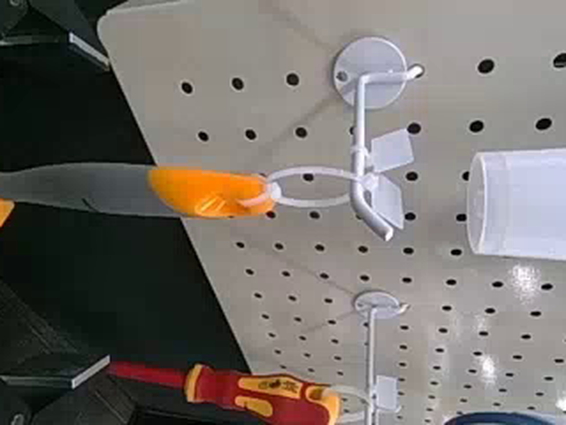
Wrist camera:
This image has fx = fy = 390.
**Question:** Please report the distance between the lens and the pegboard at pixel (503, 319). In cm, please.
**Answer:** 26.6

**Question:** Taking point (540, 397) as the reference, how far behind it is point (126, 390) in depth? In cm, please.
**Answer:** 27.0

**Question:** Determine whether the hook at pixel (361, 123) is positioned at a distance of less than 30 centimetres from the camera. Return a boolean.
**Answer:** True

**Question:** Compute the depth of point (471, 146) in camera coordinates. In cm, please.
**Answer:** 18.8

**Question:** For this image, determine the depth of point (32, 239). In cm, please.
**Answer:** 35.8

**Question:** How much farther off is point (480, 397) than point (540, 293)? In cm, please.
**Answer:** 10.1

